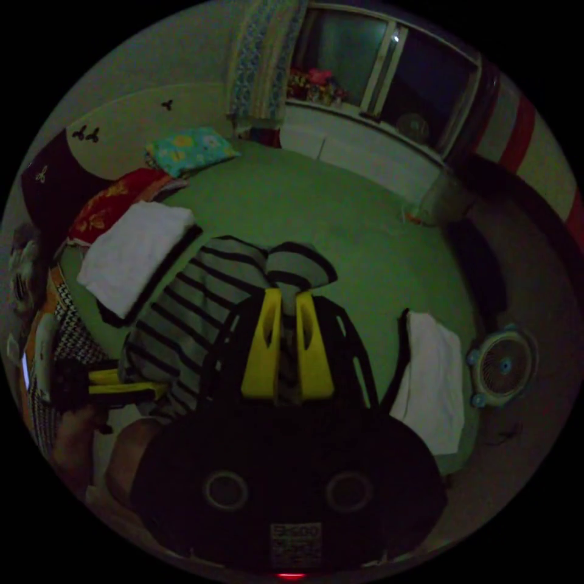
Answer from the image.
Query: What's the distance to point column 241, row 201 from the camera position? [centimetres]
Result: 67 centimetres.
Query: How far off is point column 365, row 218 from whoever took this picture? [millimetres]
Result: 776 millimetres.
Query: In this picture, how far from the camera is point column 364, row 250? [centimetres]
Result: 64 centimetres.
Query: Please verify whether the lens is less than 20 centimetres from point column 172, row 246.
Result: No.
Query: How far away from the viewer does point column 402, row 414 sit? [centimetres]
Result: 30 centimetres.
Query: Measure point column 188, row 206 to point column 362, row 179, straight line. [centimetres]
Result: 124 centimetres.
